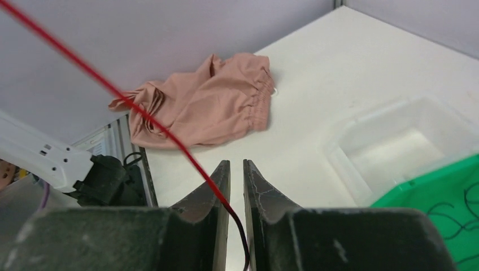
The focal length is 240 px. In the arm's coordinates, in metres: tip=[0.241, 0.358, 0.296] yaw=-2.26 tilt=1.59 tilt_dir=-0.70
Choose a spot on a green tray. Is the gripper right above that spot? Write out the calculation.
Green tray: at (441, 193)
Where the gripper would land: (290, 266)
Error right in the picture ≈ 0.222 m
Error up in the picture ≈ 0.072 m
Picture right, in the arm's axes = (cos(yaw), sin(yaw)) = (cos(-2.26), sin(-2.26)) = (-0.636, -0.772)
Picture up, in the arm's axes = (-sin(yaw), cos(yaw)) = (0.772, -0.636)
Move = error right · picture right + error up · picture up = 0.222 · (-0.636, -0.772) + 0.072 · (0.772, -0.636) = (-0.086, -0.217) m
Target = tip + move = (0.241, 0.358) + (-0.086, -0.217) = (0.155, 0.141) m
Distance to move = √((-0.086)² + (-0.217)²) = 0.233 m
Lined up (within 0.02 m)? 0.233 ≥ 0.02, so no
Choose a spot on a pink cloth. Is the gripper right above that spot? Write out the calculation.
Pink cloth: at (208, 104)
Where the gripper would land: (290, 266)
Error right in the picture ≈ -0.132 m
Error up in the picture ≈ 0.330 m
Picture right, in the arm's axes = (cos(yaw), sin(yaw)) = (cos(-2.26), sin(-2.26)) = (-0.636, -0.772)
Picture up, in the arm's axes = (-sin(yaw), cos(yaw)) = (0.772, -0.636)
Move = error right · picture right + error up · picture up = -0.132 · (-0.636, -0.772) + 0.330 · (0.772, -0.636) = (0.339, -0.108) m
Target = tip + move = (0.241, 0.358) + (0.339, -0.108) = (0.580, 0.250) m
Distance to move = √(0.339² + (-0.108)²) = 0.356 m
Lined up (within 0.02 m)? 0.356 ≥ 0.02, so no
